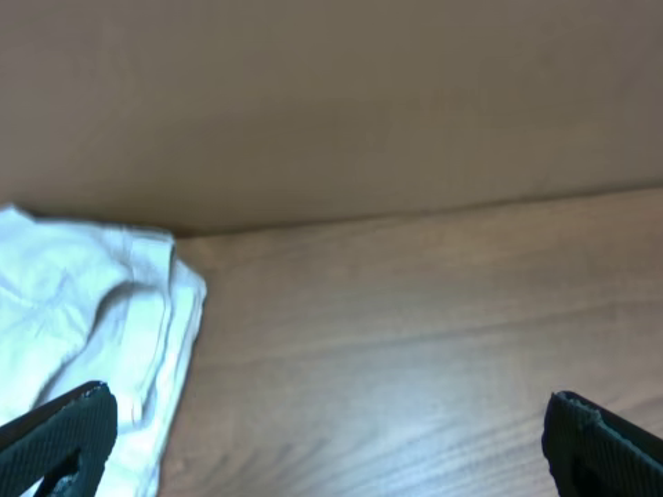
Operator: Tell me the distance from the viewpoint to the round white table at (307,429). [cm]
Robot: I can't spot any round white table.
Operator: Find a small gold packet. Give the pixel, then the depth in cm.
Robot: I'd need a view that shows the small gold packet, and this one doesn't.
